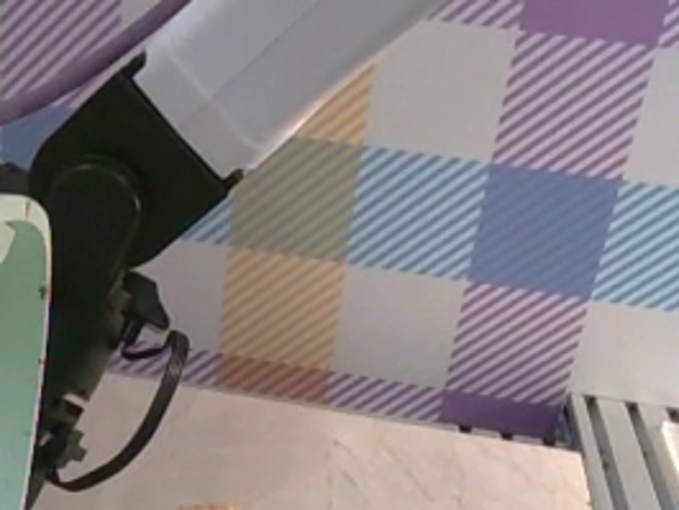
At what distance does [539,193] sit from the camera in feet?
2.350

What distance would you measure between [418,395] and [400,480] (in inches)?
6.22

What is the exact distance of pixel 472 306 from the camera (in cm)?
74.8

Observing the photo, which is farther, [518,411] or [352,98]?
[518,411]

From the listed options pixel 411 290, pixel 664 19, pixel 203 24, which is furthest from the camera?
pixel 411 290

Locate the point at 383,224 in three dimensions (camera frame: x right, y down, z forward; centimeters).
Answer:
(2.9, -2.0, 73.1)

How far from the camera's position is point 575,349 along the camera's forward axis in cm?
75.3

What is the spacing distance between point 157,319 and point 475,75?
35.2 centimetres

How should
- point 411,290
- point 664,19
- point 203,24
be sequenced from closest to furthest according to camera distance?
point 203,24 < point 664,19 < point 411,290

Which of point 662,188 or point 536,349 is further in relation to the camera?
point 536,349

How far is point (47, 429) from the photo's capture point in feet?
1.268

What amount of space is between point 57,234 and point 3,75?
1.350 feet

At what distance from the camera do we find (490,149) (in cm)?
70.8

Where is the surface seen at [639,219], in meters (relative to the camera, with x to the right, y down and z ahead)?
(0.202, -0.022, 0.717)

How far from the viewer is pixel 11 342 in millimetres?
97

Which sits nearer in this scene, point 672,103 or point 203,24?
point 203,24

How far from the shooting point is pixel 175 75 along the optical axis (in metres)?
0.342

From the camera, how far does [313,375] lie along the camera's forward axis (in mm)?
776

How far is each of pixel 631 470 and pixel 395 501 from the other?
0.173 metres

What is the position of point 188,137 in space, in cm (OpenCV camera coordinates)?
(-5.2, -4.0, 34.8)

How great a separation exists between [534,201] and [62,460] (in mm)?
422

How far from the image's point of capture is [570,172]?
710 mm

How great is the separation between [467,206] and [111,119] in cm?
41.2
